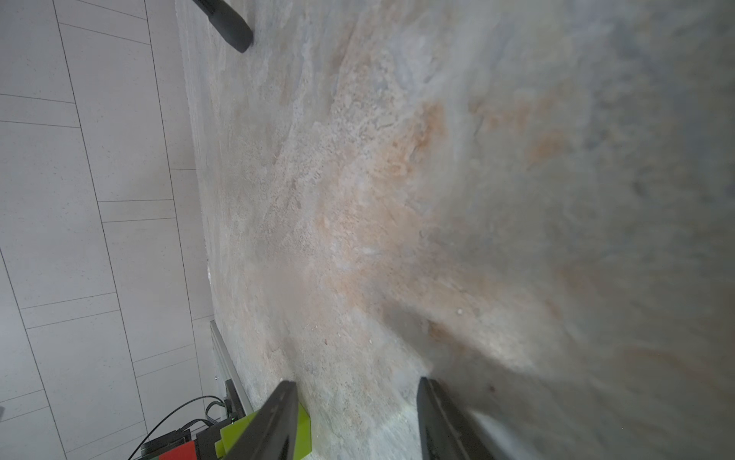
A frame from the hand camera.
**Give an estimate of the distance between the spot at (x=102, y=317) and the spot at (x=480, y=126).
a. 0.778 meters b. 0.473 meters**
a

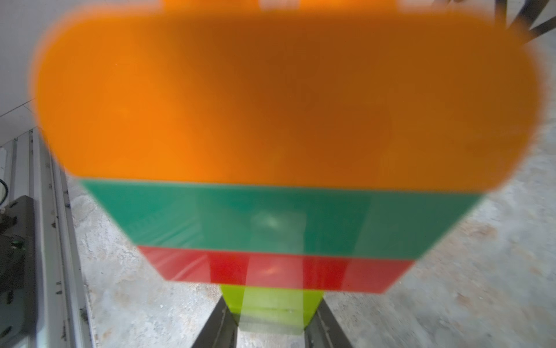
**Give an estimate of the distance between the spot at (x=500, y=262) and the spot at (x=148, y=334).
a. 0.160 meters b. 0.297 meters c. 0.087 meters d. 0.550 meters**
b

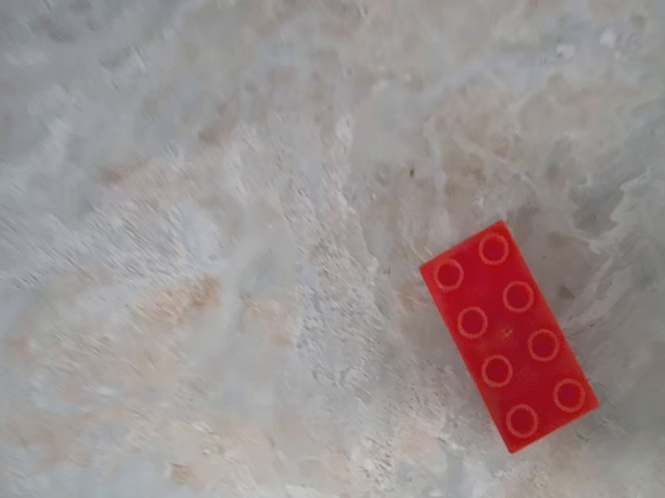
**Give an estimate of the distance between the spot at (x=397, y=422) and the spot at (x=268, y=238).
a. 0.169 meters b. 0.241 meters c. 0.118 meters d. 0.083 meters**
d

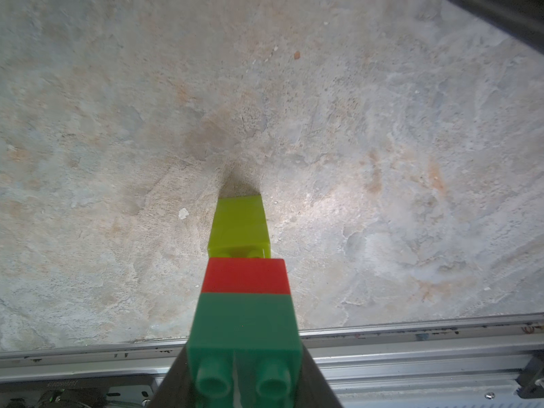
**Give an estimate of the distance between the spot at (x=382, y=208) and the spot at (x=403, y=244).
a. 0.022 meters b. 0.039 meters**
b

